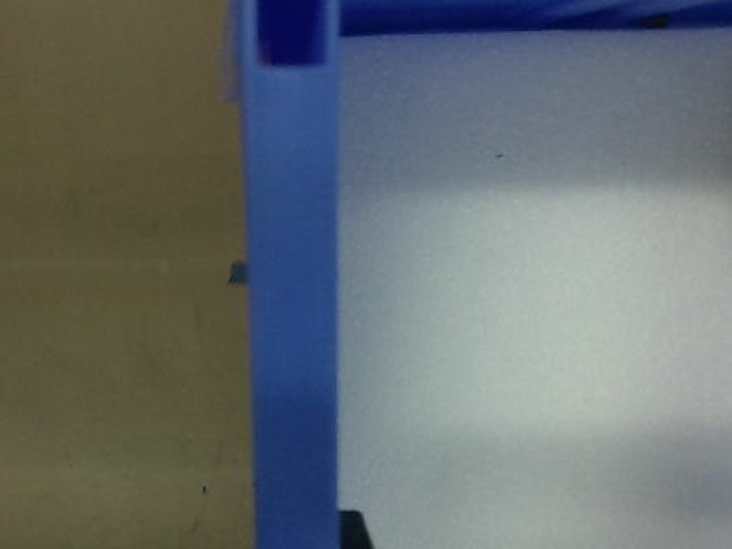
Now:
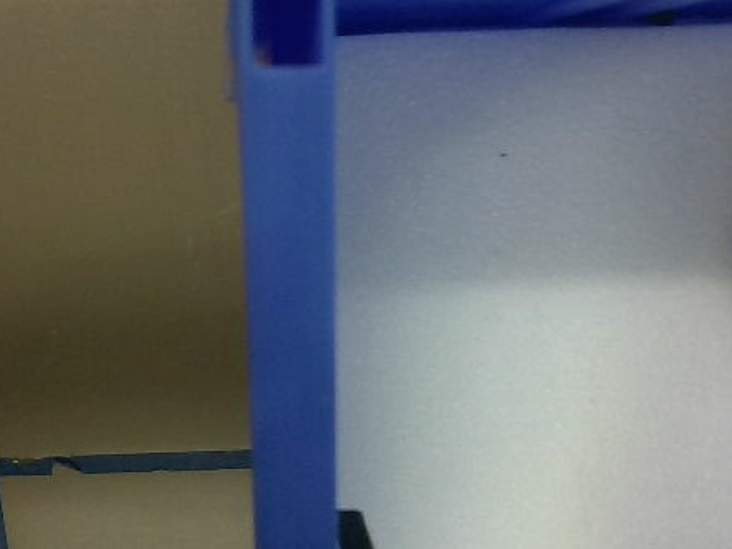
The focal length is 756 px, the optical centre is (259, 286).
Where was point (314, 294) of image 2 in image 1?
moved
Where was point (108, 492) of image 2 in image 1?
out of view
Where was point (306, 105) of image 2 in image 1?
moved
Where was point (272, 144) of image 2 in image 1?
moved
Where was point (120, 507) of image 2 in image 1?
out of view
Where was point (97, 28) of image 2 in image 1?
out of view
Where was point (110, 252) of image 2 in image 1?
out of view
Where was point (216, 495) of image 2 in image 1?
out of view
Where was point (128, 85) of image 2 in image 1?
out of view
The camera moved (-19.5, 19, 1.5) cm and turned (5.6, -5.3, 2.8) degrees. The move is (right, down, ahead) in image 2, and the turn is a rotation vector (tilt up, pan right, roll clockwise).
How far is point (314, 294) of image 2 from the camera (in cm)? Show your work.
Match in image 1: it moved, so can't triangulate
Depth by eye ≈ 9.7 cm
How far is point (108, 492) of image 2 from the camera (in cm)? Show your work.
Match in image 1: out of view, so can't triangulate
Depth by eye ≈ 39.1 cm
